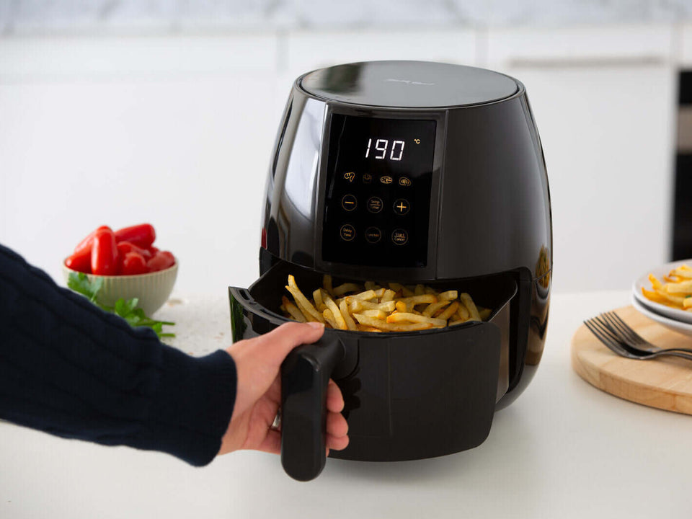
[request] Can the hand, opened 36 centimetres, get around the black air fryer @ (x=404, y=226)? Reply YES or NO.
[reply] YES
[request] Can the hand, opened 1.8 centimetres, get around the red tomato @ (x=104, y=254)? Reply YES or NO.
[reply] NO
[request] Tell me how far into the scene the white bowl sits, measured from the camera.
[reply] 139 centimetres
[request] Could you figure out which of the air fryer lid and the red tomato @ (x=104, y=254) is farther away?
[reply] The red tomato
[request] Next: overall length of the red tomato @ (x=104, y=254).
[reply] 5 centimetres
